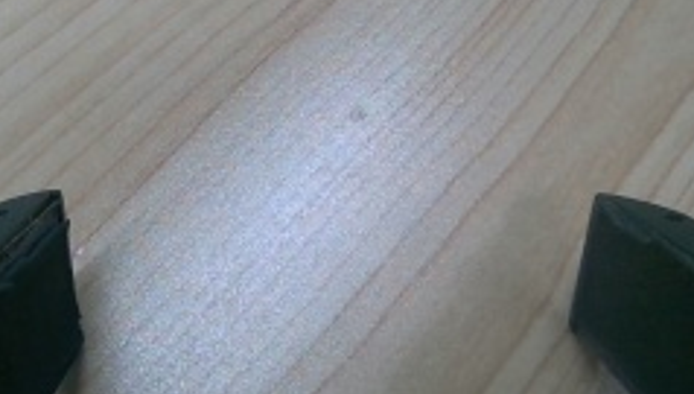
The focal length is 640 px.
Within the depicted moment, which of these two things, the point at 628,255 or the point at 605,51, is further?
the point at 605,51

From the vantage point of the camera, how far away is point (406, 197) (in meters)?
0.114

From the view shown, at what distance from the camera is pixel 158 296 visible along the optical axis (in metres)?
0.100

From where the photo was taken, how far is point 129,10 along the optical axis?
0.128 metres

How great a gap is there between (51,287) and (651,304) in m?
0.074

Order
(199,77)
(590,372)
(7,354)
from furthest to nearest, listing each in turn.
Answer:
(199,77) > (590,372) > (7,354)

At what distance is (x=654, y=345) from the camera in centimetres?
7.7

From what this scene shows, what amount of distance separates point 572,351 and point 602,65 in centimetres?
6.0

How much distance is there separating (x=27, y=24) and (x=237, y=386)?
8.5 cm

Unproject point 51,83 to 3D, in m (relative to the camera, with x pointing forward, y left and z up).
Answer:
(0.118, 0.057, 0.022)

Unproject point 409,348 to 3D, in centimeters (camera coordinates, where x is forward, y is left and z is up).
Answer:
(10.0, -1.0, -2.4)

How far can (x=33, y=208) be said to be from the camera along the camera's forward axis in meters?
0.078

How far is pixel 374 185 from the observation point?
4.49 inches

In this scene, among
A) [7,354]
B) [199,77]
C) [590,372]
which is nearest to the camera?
[7,354]

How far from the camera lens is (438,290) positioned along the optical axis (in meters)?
0.106

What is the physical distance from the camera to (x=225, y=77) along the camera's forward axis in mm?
122

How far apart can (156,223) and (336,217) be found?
0.031 metres

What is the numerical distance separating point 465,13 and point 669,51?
4.2cm

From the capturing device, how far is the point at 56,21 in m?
0.125

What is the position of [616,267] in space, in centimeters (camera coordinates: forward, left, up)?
(8.4, -3.4, -0.9)

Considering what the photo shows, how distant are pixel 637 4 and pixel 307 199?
0.085 m

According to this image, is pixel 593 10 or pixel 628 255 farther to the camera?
pixel 593 10

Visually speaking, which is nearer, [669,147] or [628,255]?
[628,255]
